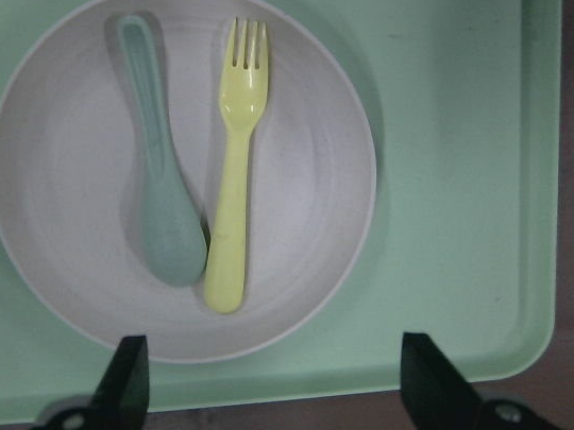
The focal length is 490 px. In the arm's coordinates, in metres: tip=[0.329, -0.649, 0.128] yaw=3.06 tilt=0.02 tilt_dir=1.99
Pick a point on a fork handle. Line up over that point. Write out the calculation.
Fork handle: pixel (225, 268)
Going straight down, the gripper lands at: (256, 252)
Gap right in the picture ~ -0.018 m
Gap up in the picture ~ -0.005 m
Picture right, in the arm's axes = (cos(yaw), sin(yaw)) = (cos(3.06), sin(3.06)) = (-0.997, 0.082)
Picture up, in the arm's axes = (-sin(yaw), cos(yaw)) = (-0.082, -0.997)
Move = gap right * picture right + gap up * picture up = -0.018 * (-0.997, 0.082) + (-0.005) * (-0.082, -0.997) = (0.018, 0.004) m
Goal = tip + move = (0.329, -0.649) + (0.018, 0.004) = (0.347, -0.645) m
Length of the move = sqrt(0.018**2 + 0.004**2) = 0.018 m
Already lined up (within 0.02 m)? 0.018 < 0.02, so yes
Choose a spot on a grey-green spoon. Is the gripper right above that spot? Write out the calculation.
Grey-green spoon: pixel (173, 239)
Going straight down, the gripper lands at: (256, 252)
Gap right in the picture ~ -0.046 m
Gap up in the picture ~ 0.011 m
Picture right, in the arm's axes = (cos(yaw), sin(yaw)) = (cos(3.06), sin(3.06)) = (-0.997, 0.082)
Picture up, in the arm's axes = (-sin(yaw), cos(yaw)) = (-0.082, -0.997)
Move = gap right * picture right + gap up * picture up = -0.046 * (-0.997, 0.082) + 0.011 * (-0.082, -0.997) = (0.045, -0.015) m
Goal = tip + move = (0.329, -0.649) + (0.045, -0.015) = (0.374, -0.664) m
Length of the move = sqrt(0.045**2 + (-0.015)**2) = 0.047 m
Lined up (within 0.02 m)? 0.047 >= 0.02, so no
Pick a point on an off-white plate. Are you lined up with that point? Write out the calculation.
Off-white plate: pixel (65, 153)
Going straight down, the gripper lands at: (256, 252)
Gap right in the picture ~ -0.102 m
Gap up in the picture ~ 0.060 m
Picture right, in the arm's axes = (cos(yaw), sin(yaw)) = (cos(3.06), sin(3.06)) = (-0.997, 0.082)
Picture up, in the arm's axes = (-sin(yaw), cos(yaw)) = (-0.082, -0.997)
Move = gap right * picture right + gap up * picture up = -0.102 * (-0.997, 0.082) + 0.060 * (-0.082, -0.997) = (0.097, -0.068) m
Goal = tip + move = (0.329, -0.649) + (0.097, -0.068) = (0.426, -0.717) m
Length of the move = sqrt(0.097**2 + (-0.068)**2) = 0.118 m
Lined up (within 0.02 m)? 0.118 >= 0.02, so no
